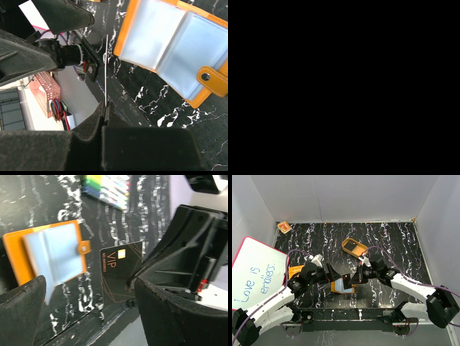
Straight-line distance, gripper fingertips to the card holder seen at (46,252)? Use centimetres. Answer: Looks like 12.2 centimeters.
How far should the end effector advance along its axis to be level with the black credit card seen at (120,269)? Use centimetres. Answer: 3.3 centimeters or so.
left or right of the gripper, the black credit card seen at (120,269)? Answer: Pretty sure it's right.
